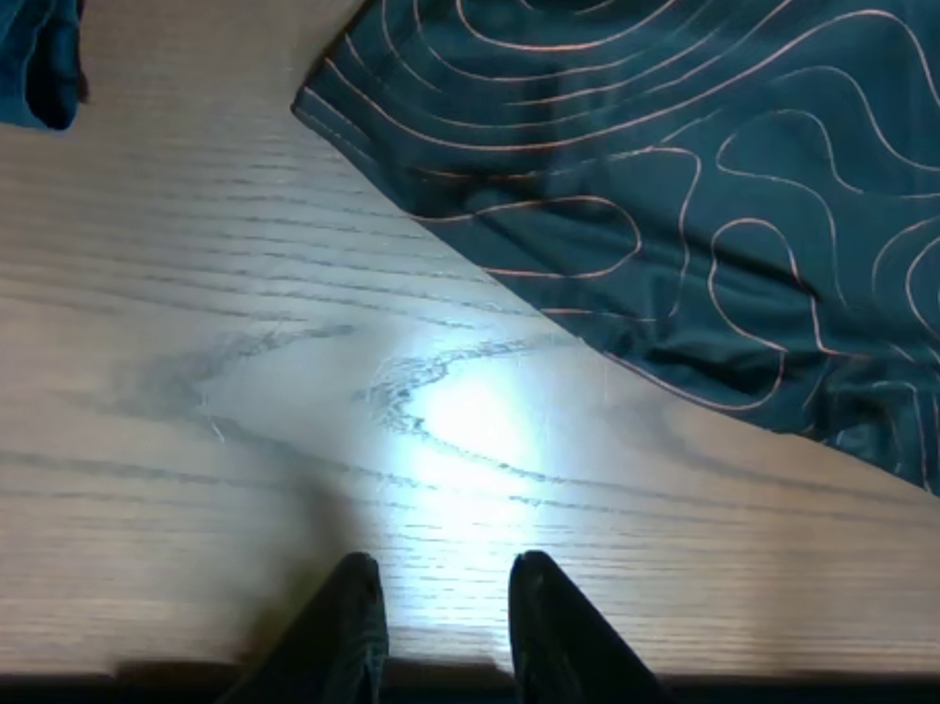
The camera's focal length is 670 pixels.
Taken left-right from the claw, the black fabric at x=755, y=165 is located 11.5 cm right.
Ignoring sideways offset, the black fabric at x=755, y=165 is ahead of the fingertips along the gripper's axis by 18.0 cm.
